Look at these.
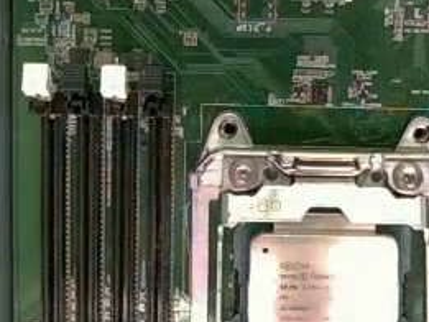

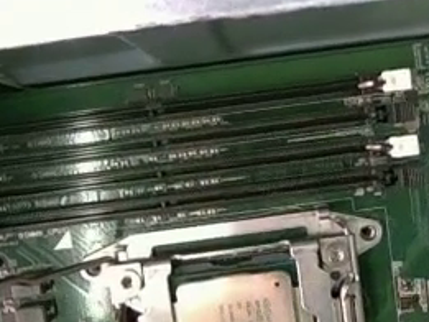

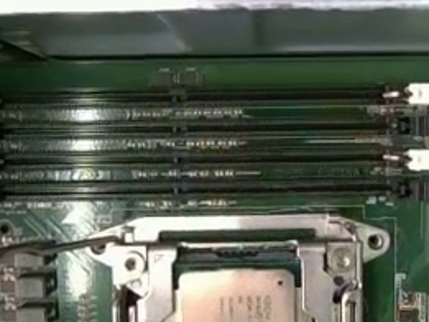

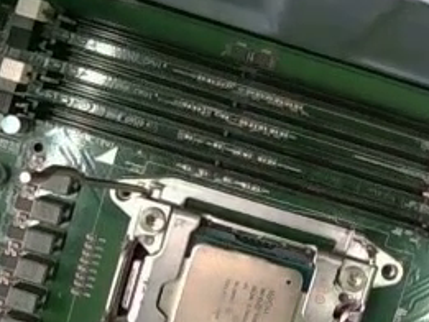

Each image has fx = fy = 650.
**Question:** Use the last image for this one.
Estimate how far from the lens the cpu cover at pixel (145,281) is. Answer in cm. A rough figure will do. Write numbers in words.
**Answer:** twenty-two centimetres

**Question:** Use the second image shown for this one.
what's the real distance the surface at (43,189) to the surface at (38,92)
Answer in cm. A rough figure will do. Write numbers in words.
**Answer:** three centimetres

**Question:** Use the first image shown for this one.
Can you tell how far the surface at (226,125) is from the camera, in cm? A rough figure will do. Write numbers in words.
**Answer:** nineteen centimetres

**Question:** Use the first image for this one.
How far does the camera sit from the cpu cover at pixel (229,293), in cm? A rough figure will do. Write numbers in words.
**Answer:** nineteen centimetres

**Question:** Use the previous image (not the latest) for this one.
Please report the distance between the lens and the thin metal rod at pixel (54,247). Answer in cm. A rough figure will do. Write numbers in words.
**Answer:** twenty-two centimetres

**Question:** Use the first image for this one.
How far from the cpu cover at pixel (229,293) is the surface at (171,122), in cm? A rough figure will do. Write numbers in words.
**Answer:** five centimetres

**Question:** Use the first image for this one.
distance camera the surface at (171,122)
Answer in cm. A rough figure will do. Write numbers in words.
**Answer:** nineteen centimetres

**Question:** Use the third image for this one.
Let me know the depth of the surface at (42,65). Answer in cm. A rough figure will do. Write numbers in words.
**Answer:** twenty-two centimetres

